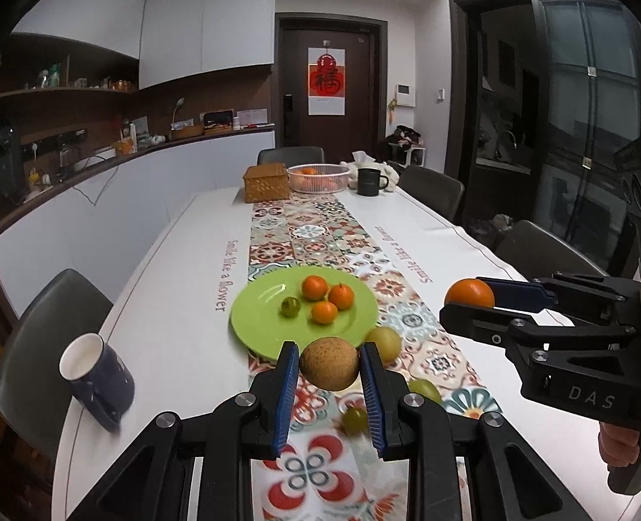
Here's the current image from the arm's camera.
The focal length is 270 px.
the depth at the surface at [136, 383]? roughly 11.1 inches
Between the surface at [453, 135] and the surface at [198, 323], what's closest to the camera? the surface at [198, 323]
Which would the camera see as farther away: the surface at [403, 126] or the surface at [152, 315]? the surface at [403, 126]
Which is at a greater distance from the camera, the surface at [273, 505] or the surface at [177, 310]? the surface at [177, 310]
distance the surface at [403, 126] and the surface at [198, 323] roughly 92.2 inches
